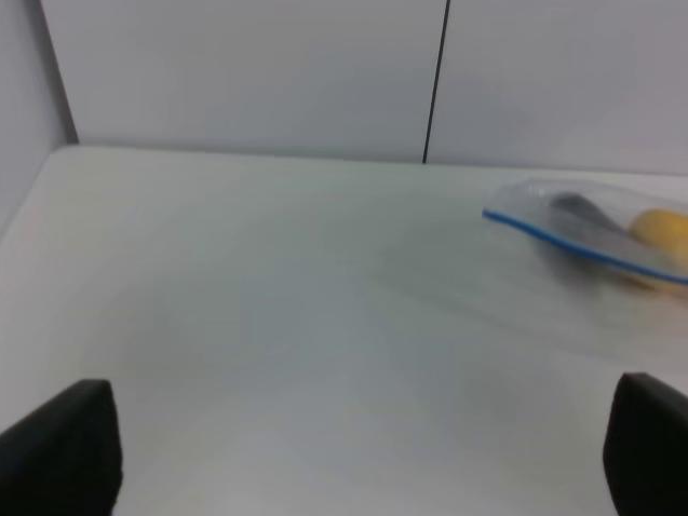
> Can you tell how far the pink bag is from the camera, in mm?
This photo doesn't show any pink bag.
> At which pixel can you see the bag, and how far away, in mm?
column 603, row 230, 640 mm
